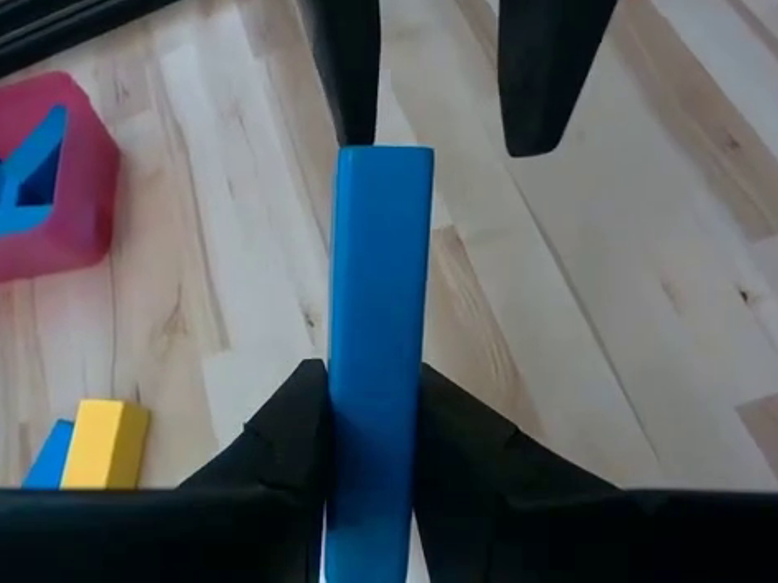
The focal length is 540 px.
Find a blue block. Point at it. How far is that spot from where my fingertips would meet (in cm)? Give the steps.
Where the fingertips would meet: at (365, 384), depth ≈ 11.0 cm
Blue block: at (383, 196), depth ≈ 8.5 cm
Ahead = object depth - fingertip depth = 8.5 - 11.0 = -2.5 cm
Right of the fingertips ≈ 0.1 cm
Down from the fingertips ≈ -3.4 cm
Straight-line distance = sqrt(ahead^2 + right^2 + down^2) = sqrt((-2.5)^2 + 0.1^2 + (-3.4)^2) = 4.2 cm
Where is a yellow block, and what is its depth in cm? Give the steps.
Pixel: (111, 424)
Edge pixels: (71, 440), (140, 453)
Span in the image = sqrt((140 - 71)^2 + (453 - 440)^2) = 70 px
Actual span ≈ 4.0 cm
Depth = focal length * actual span / span in the image = 540 * 4.0 / 70 = 30.9 cm
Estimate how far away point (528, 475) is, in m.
0.061
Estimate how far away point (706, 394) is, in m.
0.264
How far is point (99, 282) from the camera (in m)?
0.378
